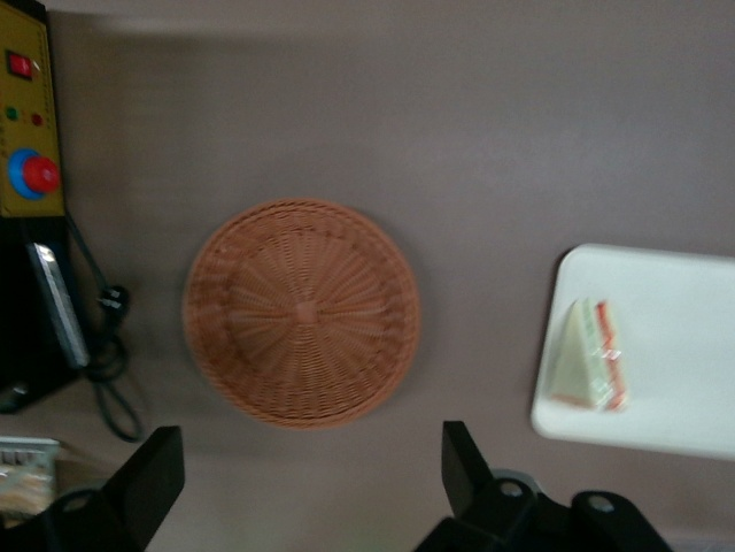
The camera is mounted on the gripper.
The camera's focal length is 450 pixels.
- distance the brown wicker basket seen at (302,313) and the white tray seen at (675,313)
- roughly 49.5 cm
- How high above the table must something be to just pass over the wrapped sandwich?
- roughly 1.7 cm
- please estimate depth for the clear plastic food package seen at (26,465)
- roughly 65.1 cm
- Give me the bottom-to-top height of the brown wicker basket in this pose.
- roughly 5.5 cm
